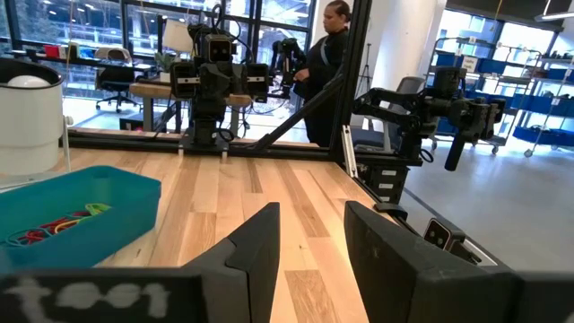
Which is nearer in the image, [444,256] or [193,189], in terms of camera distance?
[444,256]

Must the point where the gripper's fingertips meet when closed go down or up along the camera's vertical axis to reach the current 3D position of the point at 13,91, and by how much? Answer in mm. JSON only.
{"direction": "up", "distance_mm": 114}

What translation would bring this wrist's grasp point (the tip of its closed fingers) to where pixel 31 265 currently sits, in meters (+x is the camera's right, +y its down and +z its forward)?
(-0.254, 0.076, 0.163)

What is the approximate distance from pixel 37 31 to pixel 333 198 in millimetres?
4598

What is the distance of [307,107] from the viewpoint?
30.27 inches

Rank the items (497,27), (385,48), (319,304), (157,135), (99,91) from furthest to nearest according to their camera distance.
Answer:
(497,27)
(99,91)
(385,48)
(157,135)
(319,304)

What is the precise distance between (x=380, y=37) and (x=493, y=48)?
1817mm

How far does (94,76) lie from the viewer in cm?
357.0

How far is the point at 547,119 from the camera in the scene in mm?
4270

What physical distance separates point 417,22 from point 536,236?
94.95 inches

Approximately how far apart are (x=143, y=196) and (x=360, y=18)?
0.629m

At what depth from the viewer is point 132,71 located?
3.405 m

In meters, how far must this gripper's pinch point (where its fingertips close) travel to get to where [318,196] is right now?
0.493

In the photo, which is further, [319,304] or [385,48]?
[385,48]

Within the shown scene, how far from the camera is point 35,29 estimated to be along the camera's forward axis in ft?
11.423

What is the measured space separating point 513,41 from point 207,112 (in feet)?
16.401

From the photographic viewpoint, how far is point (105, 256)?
1.150ft

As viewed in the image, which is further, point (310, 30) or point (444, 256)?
point (310, 30)

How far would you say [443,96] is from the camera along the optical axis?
801mm

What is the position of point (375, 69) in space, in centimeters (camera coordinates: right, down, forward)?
(105.8, -116.8, 355.2)

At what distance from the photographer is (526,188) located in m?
3.437

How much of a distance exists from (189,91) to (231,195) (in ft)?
0.728

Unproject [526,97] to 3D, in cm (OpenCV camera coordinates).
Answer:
(347.1, -98.7, 420.6)

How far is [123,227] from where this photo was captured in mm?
368

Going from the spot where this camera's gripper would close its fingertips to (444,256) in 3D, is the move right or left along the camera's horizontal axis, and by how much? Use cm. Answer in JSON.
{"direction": "right", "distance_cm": 2.5}

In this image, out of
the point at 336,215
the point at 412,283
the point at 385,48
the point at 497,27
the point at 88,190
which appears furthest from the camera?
the point at 497,27

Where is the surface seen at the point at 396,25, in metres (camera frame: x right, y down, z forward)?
(1.230, -1.588, 3.290)
